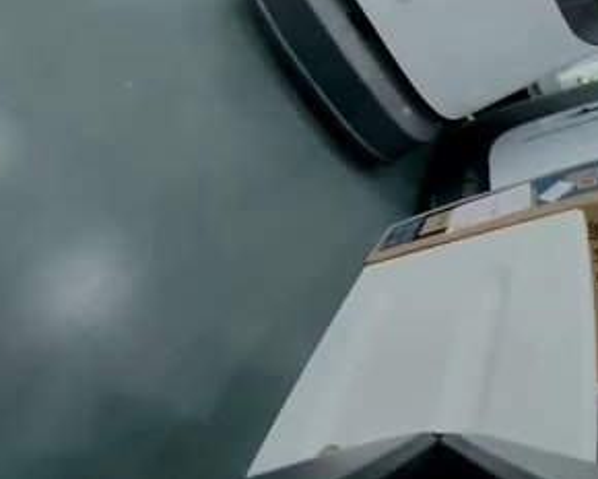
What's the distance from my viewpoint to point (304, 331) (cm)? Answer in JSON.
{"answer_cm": 58.8}
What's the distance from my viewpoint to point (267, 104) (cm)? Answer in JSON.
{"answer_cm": 66.3}
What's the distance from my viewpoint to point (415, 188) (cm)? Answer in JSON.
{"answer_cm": 89.7}
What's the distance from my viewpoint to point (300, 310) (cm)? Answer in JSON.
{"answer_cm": 59.6}
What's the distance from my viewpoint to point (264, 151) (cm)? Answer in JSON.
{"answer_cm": 63.9}
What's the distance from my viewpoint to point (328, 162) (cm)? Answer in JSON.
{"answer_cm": 72.4}
